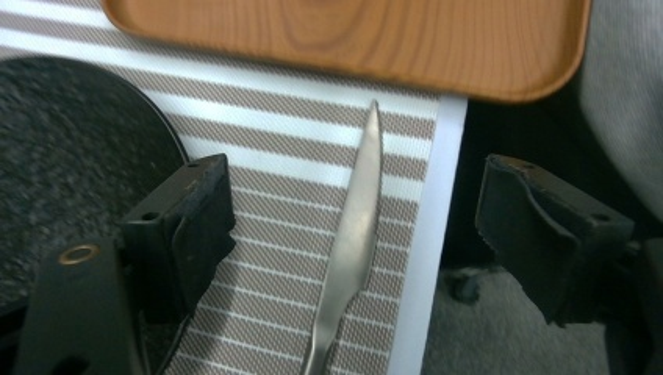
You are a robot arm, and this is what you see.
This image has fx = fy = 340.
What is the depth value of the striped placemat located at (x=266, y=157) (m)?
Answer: Depth: 0.187 m.
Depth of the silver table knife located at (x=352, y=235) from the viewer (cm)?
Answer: Somewhere near 17.3 cm.
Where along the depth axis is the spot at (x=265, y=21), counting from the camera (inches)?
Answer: 7.8 in.
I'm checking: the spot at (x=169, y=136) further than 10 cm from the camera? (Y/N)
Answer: Y
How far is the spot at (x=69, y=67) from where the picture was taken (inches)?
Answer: The camera is 7.3 in from the spot at (x=69, y=67).
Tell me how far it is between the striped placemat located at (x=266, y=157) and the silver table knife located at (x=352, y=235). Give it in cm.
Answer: Close to 6.4 cm.
